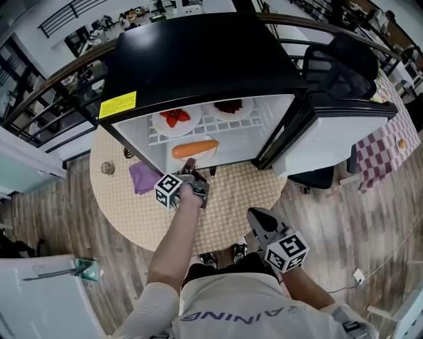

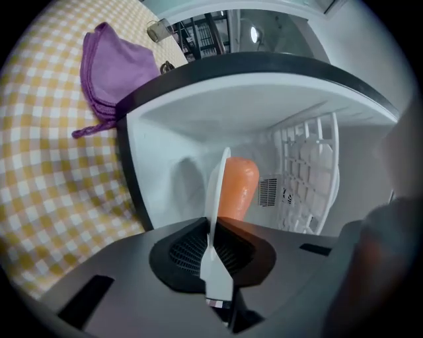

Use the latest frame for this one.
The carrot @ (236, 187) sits 10.2 centimetres from the camera.
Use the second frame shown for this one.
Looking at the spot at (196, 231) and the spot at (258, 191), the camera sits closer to the spot at (196, 231).
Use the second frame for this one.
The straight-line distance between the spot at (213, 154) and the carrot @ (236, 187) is 14.7 centimetres.
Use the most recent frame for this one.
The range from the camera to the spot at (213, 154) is 23.7 centimetres.
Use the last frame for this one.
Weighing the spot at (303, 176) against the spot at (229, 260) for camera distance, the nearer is the spot at (229, 260).
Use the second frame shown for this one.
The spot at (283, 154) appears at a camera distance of 20.2 centimetres.
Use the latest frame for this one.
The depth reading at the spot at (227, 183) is 10.4 centimetres.
